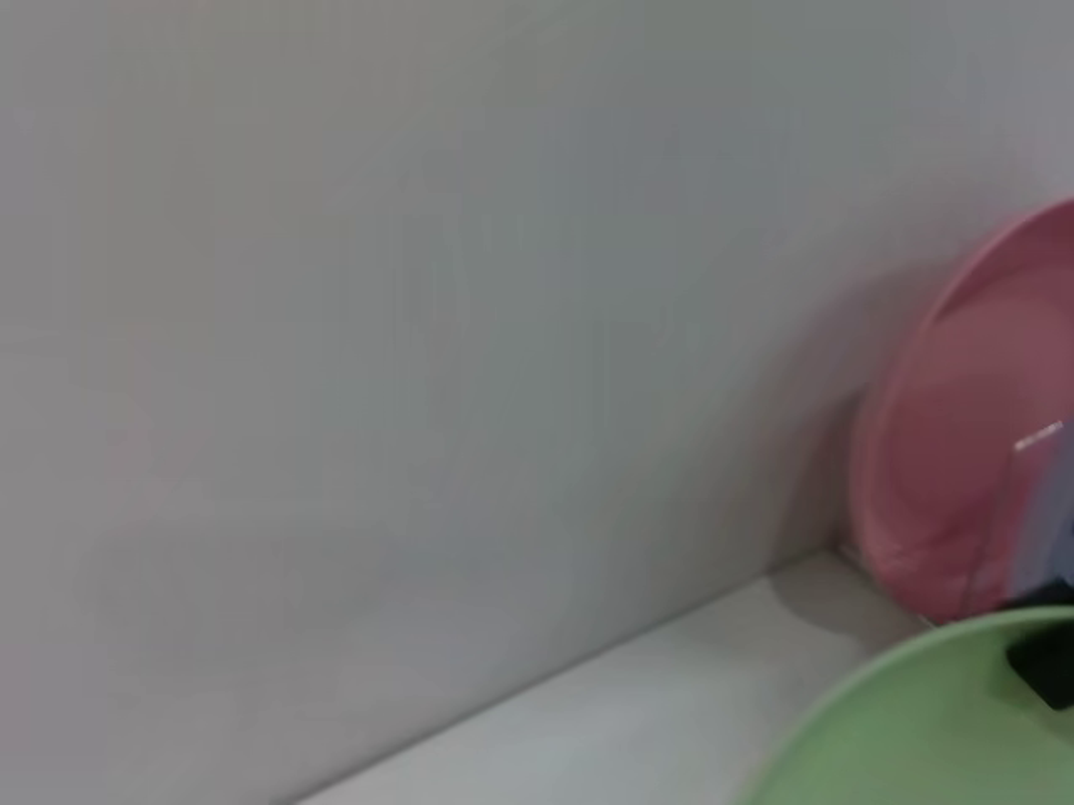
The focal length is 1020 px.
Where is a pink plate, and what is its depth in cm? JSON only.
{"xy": [967, 453], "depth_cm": 46.2}
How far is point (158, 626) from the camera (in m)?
0.337
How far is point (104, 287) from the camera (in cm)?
27.1
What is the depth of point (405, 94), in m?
0.283
